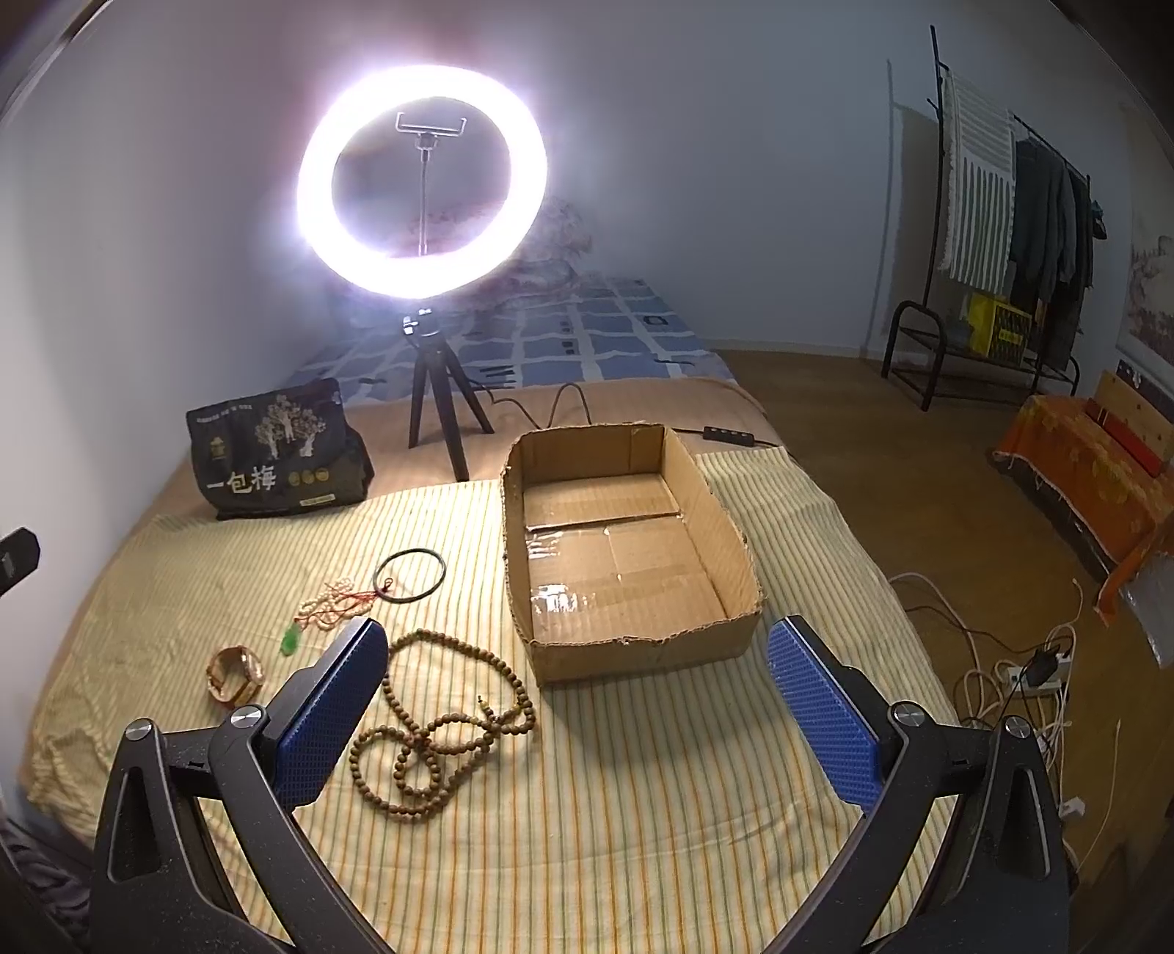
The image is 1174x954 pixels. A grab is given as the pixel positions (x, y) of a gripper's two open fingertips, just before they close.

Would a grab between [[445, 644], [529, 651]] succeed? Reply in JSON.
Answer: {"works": false, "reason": "off_balance"}

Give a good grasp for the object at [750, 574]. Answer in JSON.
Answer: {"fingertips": [[495, 548], [538, 543]]}

